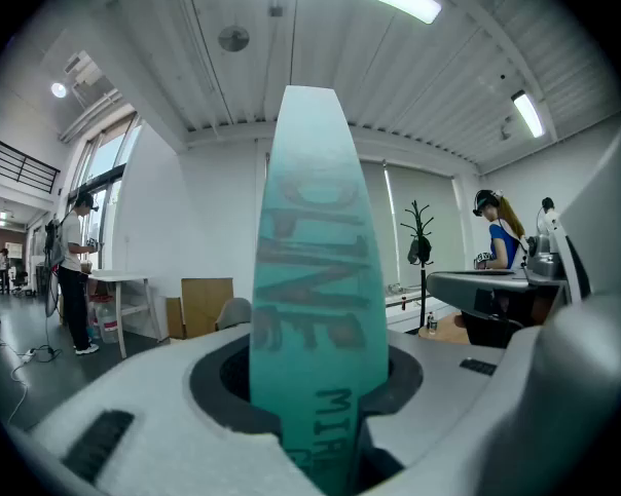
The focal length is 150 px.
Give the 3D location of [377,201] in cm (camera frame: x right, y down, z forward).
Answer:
(99.3, -67.8, 214.0)

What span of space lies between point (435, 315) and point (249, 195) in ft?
7.825

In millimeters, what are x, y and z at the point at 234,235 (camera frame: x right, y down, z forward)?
(-858, -140, 1646)

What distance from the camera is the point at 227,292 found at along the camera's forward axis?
156.9 centimetres

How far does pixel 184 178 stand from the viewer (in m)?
1.583

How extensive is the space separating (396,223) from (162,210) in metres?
3.279

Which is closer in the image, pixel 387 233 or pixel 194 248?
pixel 194 248

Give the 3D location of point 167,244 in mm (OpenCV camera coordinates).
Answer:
(-1781, -34, 1503)

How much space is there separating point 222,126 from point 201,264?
1826 mm

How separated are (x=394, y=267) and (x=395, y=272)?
0.257 feet

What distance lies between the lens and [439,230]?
2.318 metres

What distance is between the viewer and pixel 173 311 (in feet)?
4.641

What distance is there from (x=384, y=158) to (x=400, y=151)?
0.387 m

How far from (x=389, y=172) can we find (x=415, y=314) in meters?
2.229

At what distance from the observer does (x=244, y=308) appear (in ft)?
5.098

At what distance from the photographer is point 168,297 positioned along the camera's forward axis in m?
1.456

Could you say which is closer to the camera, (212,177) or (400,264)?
(212,177)

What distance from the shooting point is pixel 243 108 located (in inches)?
55.02

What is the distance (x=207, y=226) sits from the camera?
1.601 meters

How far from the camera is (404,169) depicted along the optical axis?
2.275 m

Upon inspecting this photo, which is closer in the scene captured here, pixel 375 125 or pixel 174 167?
pixel 174 167
